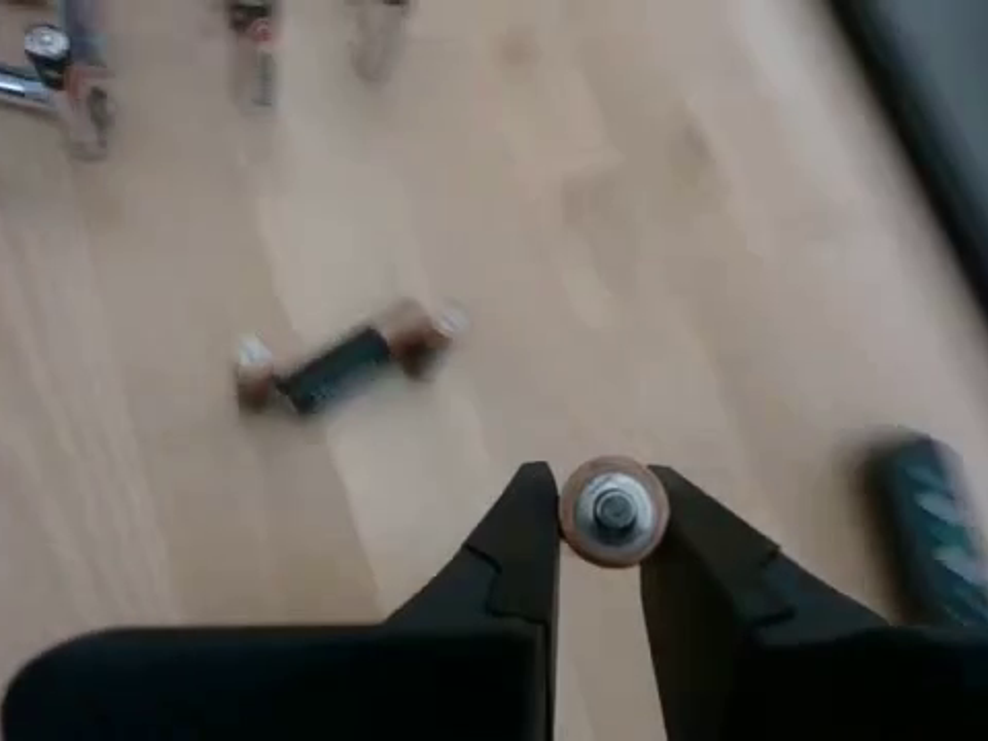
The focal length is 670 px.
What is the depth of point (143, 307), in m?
0.18
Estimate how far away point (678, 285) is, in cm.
24.9
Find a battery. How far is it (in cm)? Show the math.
Pixel: (404, 338)
Endpoints: (237, 386), (459, 332)
Span in pixels = √((459 − 237)² + (386 − 332)²) = 228 px
Physical span ≈ 6.6 cm
Distance = focal length × physical span ÷ span in pixels = 670 × 6.6 ÷ 228 = 19.4 cm
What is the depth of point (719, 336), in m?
0.25
